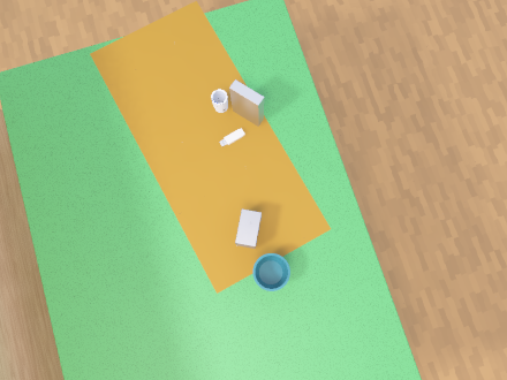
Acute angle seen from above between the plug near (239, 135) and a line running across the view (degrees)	31
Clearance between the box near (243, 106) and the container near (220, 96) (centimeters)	1.0
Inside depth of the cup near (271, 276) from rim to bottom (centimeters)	5.0
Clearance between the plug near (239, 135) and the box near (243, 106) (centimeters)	2.3
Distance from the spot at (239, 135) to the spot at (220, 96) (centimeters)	8.7
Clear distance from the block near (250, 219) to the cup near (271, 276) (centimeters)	2.0
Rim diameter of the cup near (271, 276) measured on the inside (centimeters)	5.9
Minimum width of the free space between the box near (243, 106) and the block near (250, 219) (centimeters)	18.1
